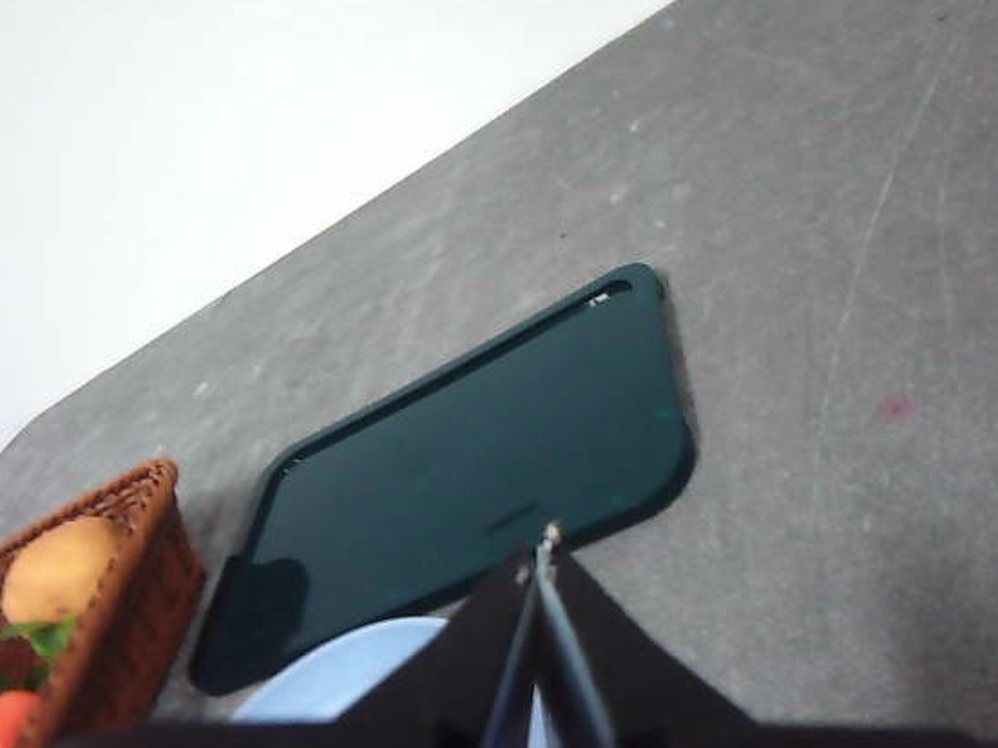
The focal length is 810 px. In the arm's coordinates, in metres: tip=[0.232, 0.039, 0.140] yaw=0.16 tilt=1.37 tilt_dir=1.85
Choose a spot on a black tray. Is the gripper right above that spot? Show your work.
Black tray: at (471, 473)
Going straight down, the gripper lands: below the picture
Error right in the picture ~ -0.100 m
Error up in the picture ~ 0.207 m
Picture right, in the arm's axes = (cos(yaw), sin(yaw)) = (cos(0.16), sin(0.16)) = (0.987, 0.159)
Picture up, in the arm's axes = (-sin(yaw), cos(yaw)) = (-0.159, 0.987)
Move = error right * picture right + error up * picture up = -0.100 * (0.987, 0.159) + 0.207 * (-0.159, 0.987) = (-0.132, 0.188) m
New position = tip + move = (0.232, 0.039) + (-0.132, 0.188) = (0.100, 0.227) m
Distance to move = sqrt((-0.132)**2 + 0.188**2) = 0.230 m
Lined up (within 0.02 m)? 0.230 >= 0.02, so no
